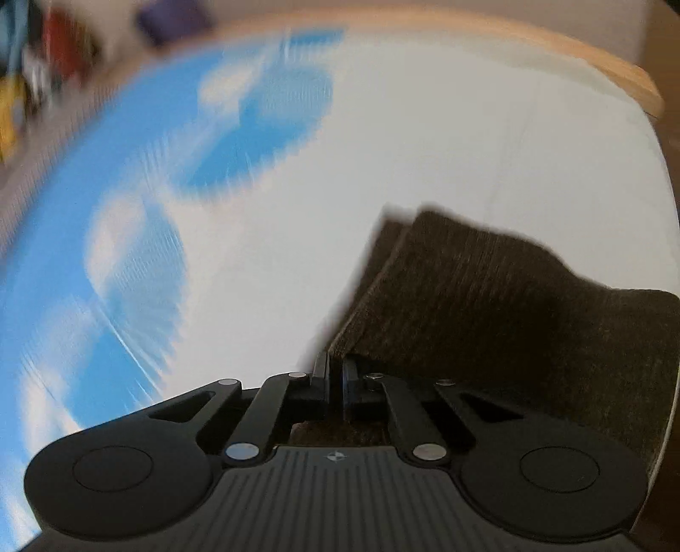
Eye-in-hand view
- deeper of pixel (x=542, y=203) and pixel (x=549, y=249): pixel (x=542, y=203)
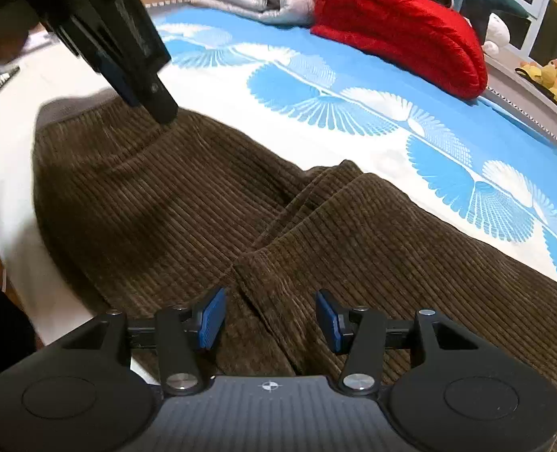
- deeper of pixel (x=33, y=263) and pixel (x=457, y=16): pixel (x=457, y=16)
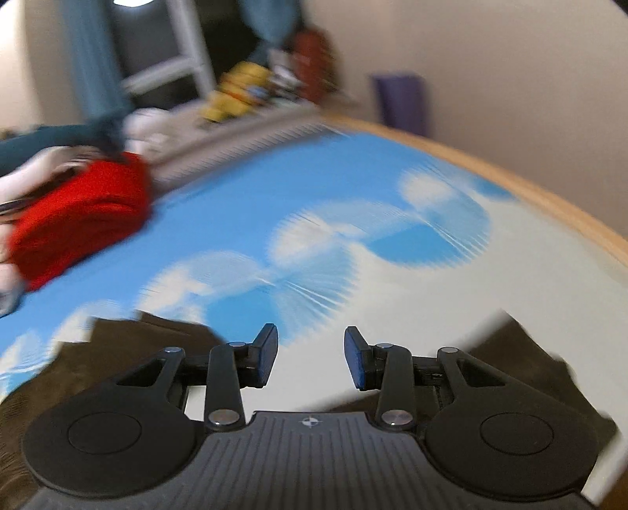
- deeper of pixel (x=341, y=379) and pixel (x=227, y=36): pixel (x=227, y=36)
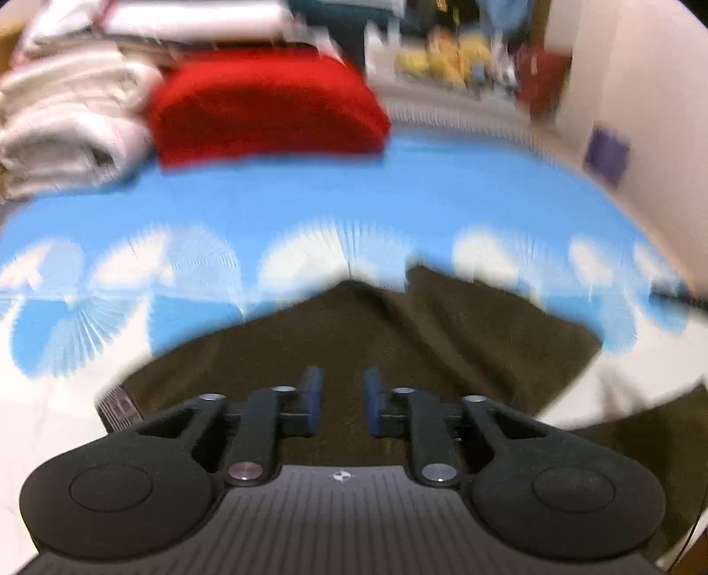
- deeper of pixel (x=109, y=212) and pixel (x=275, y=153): pixel (x=275, y=153)
